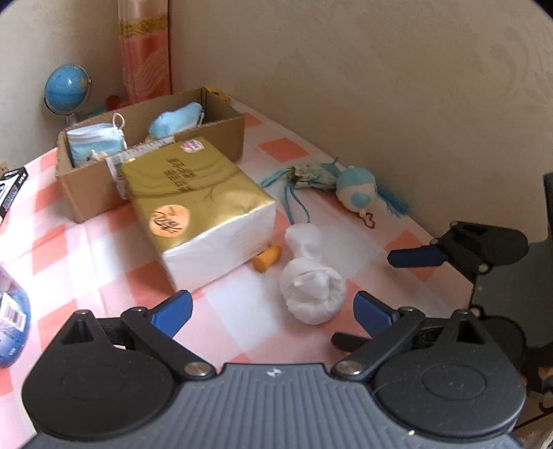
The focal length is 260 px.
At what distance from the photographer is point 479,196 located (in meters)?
0.211

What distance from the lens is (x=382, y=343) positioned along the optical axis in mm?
69

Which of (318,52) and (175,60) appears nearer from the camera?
(318,52)

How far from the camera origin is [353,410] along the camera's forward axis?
45mm

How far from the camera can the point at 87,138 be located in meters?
0.254

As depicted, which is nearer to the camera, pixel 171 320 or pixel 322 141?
pixel 171 320

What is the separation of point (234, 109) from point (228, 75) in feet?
0.876

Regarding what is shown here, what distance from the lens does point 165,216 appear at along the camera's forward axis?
0.171m

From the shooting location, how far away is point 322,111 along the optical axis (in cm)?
34.1

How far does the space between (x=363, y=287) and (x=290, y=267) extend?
73 mm

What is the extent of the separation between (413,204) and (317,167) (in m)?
0.131

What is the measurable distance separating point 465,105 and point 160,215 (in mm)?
299

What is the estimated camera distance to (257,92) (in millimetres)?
432

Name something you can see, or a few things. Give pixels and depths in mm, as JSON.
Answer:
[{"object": "blue-and-white plush doll", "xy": [349, 188], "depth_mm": 258}, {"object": "rolled white sock", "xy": [311, 276], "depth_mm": 176}, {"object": "gold tissue pack", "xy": [197, 207], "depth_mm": 180}, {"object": "cardboard box", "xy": [90, 187], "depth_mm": 212}]

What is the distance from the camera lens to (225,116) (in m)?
0.317

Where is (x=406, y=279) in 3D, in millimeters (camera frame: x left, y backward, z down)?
(-129, -224, 46)

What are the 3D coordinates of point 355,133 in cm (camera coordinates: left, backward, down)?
(-11.0, -31.5, -13.3)
